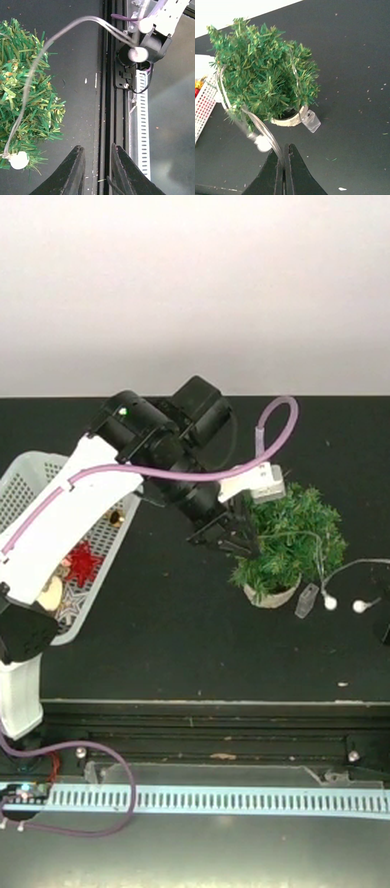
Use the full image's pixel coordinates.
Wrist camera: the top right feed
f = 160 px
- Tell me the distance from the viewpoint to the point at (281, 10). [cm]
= 67.4
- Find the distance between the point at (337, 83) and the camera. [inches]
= 17.5
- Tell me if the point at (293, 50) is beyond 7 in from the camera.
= yes
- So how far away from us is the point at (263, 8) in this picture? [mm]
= 691
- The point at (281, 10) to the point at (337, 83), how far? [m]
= 0.438
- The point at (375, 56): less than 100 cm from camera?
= yes
